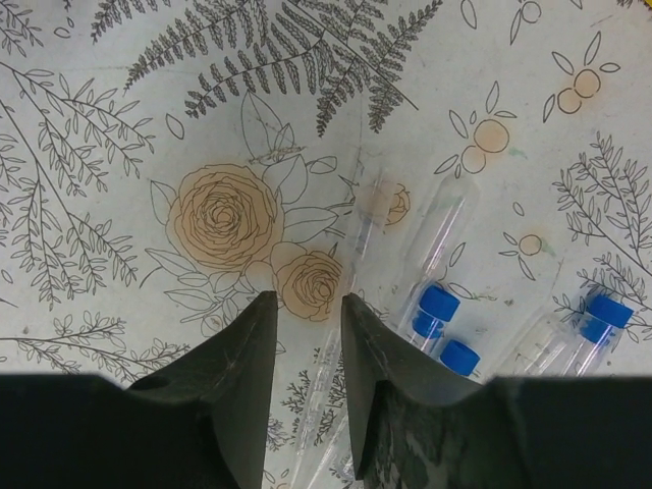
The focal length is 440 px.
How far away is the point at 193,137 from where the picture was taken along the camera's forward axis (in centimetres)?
15.1

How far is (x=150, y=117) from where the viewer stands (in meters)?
0.149

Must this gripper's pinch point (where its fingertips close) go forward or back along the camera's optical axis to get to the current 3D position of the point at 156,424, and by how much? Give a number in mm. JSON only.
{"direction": "back", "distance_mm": 105}

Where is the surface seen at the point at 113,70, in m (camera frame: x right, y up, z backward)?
(-0.071, 0.058, -0.145)

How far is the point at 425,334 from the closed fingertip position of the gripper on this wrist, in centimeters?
4.6

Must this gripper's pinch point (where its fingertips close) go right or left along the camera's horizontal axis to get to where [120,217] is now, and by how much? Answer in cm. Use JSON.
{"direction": "left", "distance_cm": 6.8}

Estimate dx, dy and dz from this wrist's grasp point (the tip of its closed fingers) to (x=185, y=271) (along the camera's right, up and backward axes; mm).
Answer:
(-46, 10, -11)

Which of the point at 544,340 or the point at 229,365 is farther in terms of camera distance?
the point at 544,340

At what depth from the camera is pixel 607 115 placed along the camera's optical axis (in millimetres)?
158

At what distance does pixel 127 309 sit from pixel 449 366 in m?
0.122

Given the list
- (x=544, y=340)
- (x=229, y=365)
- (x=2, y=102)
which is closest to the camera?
(x=229, y=365)

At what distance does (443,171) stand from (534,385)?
0.435 ft

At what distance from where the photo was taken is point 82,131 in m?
0.148

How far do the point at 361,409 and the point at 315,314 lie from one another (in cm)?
7.7

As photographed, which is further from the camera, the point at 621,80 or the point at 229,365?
the point at 621,80

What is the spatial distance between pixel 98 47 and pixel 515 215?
156 millimetres

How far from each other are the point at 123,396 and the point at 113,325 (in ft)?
0.462

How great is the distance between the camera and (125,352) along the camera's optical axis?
16.6 cm

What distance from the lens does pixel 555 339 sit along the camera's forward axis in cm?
17.4

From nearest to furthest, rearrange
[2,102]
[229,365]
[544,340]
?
[229,365], [2,102], [544,340]

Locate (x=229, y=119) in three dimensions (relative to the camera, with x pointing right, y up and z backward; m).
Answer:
(-0.033, 0.043, -0.151)

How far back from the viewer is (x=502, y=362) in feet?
0.575

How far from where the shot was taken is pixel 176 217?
156mm

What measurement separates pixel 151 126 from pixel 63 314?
78mm

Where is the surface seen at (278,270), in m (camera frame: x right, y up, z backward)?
(-0.018, -0.010, -0.162)

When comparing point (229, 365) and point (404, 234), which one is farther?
point (404, 234)

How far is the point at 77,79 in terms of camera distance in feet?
0.475
